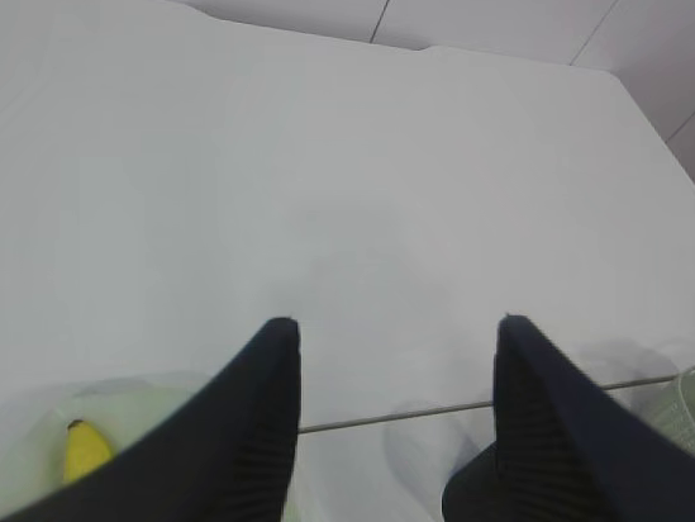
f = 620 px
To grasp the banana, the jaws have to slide left.
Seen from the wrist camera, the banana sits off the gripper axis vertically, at 0.237 metres down.
